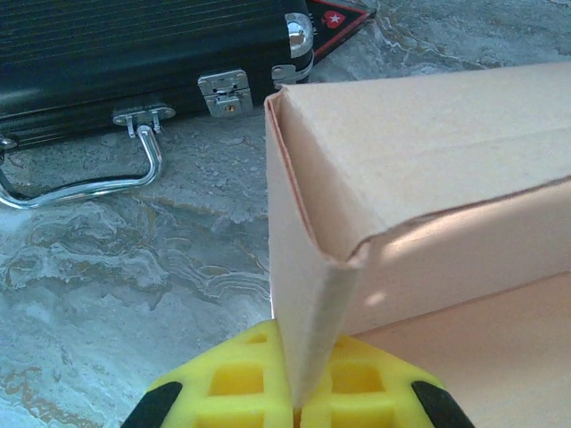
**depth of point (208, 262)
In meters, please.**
0.213 m

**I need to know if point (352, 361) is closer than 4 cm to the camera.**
no

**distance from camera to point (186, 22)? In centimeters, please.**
17.7 cm

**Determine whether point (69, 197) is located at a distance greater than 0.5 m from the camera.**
no

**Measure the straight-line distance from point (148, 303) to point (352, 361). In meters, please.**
0.169 m

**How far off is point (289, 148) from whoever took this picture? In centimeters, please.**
7.1 cm

